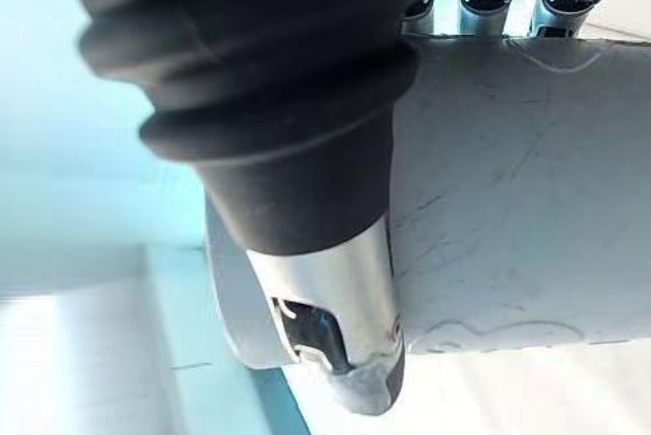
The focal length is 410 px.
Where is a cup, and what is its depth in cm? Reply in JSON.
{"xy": [596, 197], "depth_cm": 8.8}
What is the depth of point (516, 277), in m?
0.088
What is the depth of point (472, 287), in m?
0.087
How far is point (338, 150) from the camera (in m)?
0.059
